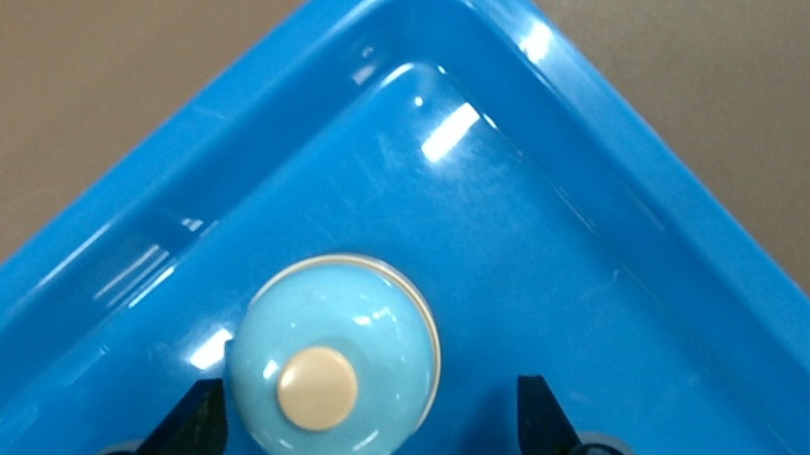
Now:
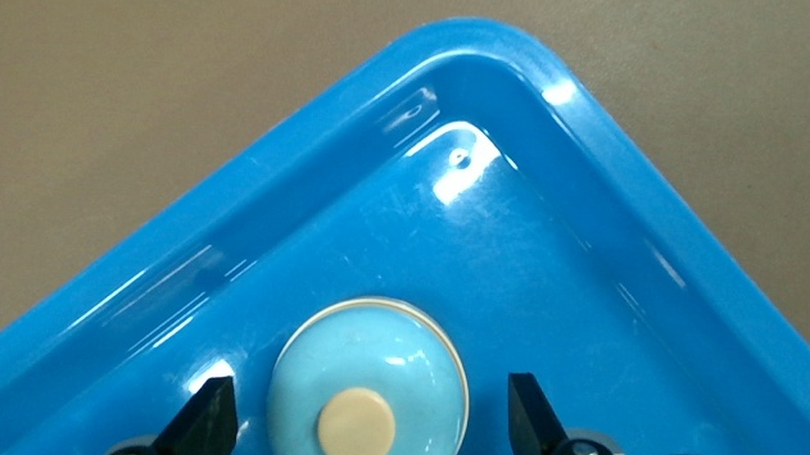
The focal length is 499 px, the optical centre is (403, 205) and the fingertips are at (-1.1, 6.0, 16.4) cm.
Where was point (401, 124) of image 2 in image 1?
[353, 69]
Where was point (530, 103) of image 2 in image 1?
[490, 39]
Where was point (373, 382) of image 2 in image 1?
[333, 340]
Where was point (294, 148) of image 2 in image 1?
[239, 97]
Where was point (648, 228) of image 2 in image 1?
[626, 171]
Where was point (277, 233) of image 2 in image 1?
[236, 191]
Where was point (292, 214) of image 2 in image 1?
[248, 170]
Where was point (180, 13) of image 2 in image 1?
out of view
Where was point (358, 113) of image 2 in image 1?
[305, 57]
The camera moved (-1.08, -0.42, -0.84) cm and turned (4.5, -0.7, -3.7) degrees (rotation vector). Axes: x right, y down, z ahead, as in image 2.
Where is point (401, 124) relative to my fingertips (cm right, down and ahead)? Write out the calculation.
In image 1: (353, 69)
Lens distortion: small
Corrected for the turn = (353, 69) rotated by (-4.5, 0.7, 3.7) degrees = (367, 108)
Parallax in x = 367 - 401 = -34 px
Pixels from centre = 367 - 403 = -36 px
Depth = (focal length · move right - pixels from centre · move ahead) / parallax = (499 · (-1.08) - (-36) · (-0.84)) / (-34) = (-538.92 - 30.24) / (-34) = -569.16 / (-34) = 16.7 cm
Right of the camera = (x - centre x) · depth / focal length = (401 - 403) · 16.7 / 499 = -0.1 cm
Down from the camera = (y - centre y) · depth / focal length = (124 - 205) · 16.7 / 499 = -2.7 cm
From the fingertips = (right, down, depth) - fingertips = (-0.1, -2.7, 16.7) - (-1.1, 6.0, 16.4) = (1.0, -8.7, 0.3) cm
If I closed now, would that point be between the fingertips? no
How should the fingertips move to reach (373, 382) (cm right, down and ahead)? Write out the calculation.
In image 1: (333, 340)
Lens distortion: small
Corrected for the turn = (333, 340) rotated by (-4.5, 0.7, 3.7) degrees = (328, 378)
Parallax in x = 328 - 373 = -45 px
Pixels from centre = 328 - 403 = -75 px
Depth = (focal length · move right - pixels from centre · move ahead) / parallax = (499 · (-1.08) - (-75) · (-0.84)) / (-45) = (-538.92 - 63) / (-45) = -601.92 / (-45) = 13.4 cm
Right of the camera = (x - centre x) · depth / focal length = (373 - 403) · 13.4 / 499 = -0.8 cm
Down from the camera = (y - centre y) · depth / focal length = (382 - 205) · 13.4 / 499 = 4.8 cm
From the fingertips = (right, down, depth) - fingertips = (-0.8, 4.8, 13.4) - (-1.1, 6.0, 16.4) = (0.3, -1.2, -3.0) cm
If I closed now, would that point be between the fingertips? maybe
